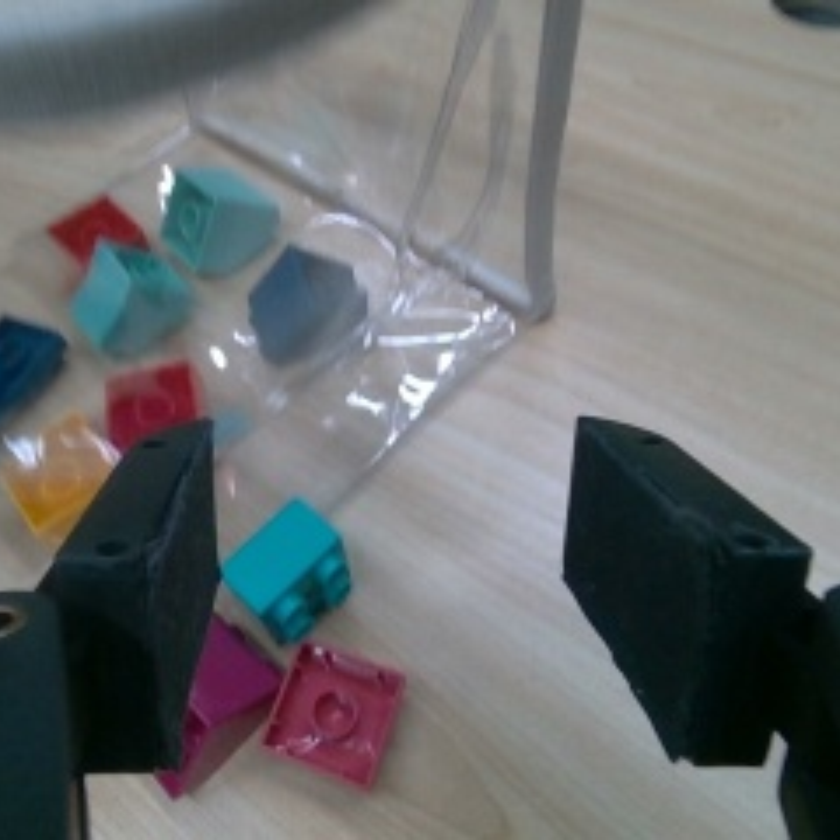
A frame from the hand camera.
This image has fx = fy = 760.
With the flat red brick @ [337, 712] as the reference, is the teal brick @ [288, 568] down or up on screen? up
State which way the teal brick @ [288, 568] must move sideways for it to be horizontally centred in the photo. right
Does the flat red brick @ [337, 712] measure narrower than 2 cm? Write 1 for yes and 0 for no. 0
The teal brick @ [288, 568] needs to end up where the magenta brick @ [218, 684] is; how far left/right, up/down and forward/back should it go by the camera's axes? left by 1.9 cm / down by 3.1 cm / back by 0.2 cm
